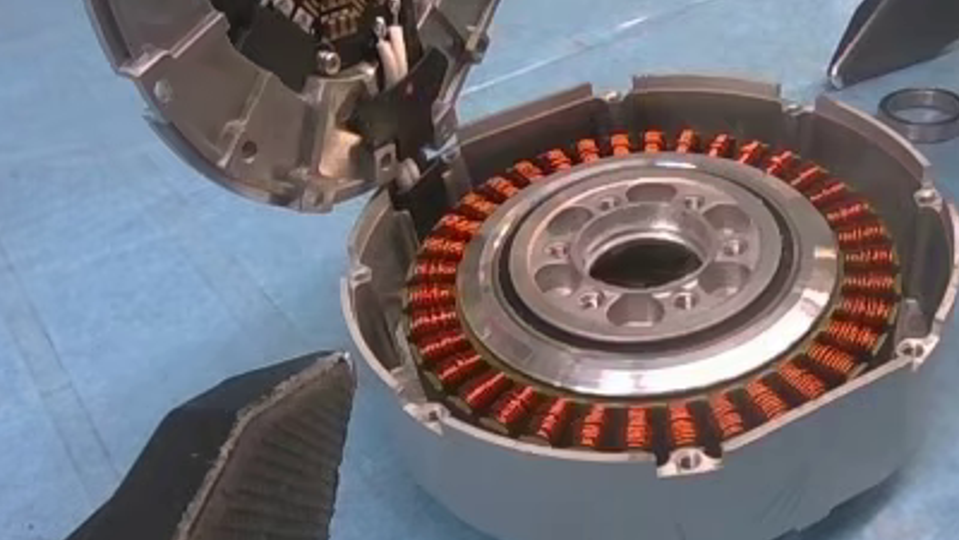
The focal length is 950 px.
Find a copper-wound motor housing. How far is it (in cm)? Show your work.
Pixel: (648, 327)
Opposite edges: (390, 421), (953, 210)
Size in the image = √((953 − 390)² + (421 − 210)²) = 601 px
Real size ≈ 9.3 cm
Distance from the camera = focal length × real size ÷ size in the image = 950 × 9.3 ÷ 601 = 14.7 cm
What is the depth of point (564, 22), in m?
0.298
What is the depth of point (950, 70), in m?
0.253
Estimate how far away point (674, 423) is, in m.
0.129
